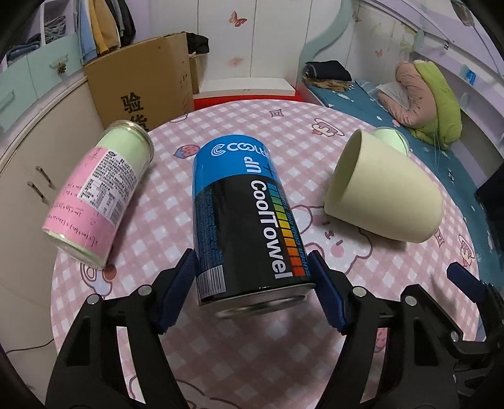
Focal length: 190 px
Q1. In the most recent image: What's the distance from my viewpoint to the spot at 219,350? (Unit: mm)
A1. 102 mm.

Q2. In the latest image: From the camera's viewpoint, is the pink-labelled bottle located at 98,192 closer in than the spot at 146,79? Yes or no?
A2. Yes.

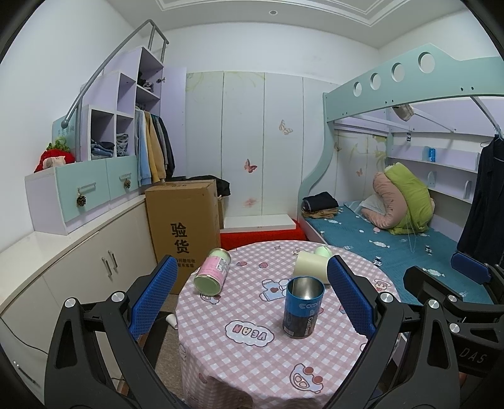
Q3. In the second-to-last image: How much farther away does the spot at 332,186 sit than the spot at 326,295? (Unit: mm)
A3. 96 mm.

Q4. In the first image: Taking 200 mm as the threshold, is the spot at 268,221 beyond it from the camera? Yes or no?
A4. No.

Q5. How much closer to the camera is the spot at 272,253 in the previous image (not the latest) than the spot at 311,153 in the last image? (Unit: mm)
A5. 1775 mm.

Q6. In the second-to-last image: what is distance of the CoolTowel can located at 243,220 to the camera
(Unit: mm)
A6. 92 mm.

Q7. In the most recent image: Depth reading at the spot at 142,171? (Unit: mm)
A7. 1186 mm.

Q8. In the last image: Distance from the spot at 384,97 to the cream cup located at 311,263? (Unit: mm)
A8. 1118 mm.

